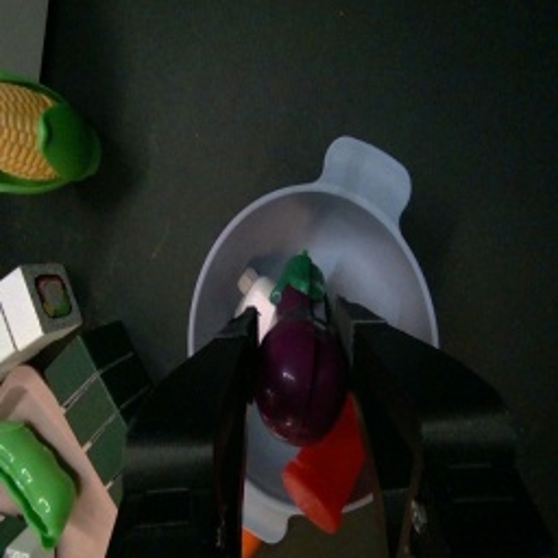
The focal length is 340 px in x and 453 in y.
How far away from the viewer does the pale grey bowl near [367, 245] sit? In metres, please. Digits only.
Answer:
0.177
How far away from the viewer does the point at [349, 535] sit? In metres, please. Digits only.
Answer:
0.200
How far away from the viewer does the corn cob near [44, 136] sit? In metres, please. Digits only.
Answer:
0.177
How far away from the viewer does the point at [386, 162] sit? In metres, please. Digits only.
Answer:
0.144
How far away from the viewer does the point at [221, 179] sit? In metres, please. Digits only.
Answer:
0.208
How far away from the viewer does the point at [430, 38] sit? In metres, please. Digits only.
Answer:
0.176
